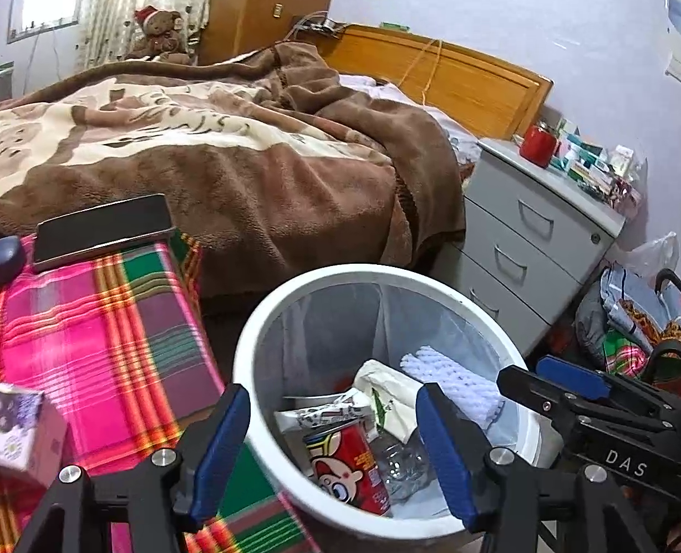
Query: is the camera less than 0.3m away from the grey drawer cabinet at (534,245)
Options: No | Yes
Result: No
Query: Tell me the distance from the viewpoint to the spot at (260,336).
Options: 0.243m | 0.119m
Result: 0.243m
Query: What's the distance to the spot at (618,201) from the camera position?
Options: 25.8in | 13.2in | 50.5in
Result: 25.8in
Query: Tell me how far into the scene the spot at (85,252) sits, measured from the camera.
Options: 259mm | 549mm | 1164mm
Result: 259mm
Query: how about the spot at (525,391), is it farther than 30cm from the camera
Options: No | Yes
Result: No
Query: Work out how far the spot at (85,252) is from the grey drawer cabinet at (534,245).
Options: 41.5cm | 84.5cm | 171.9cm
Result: 84.5cm
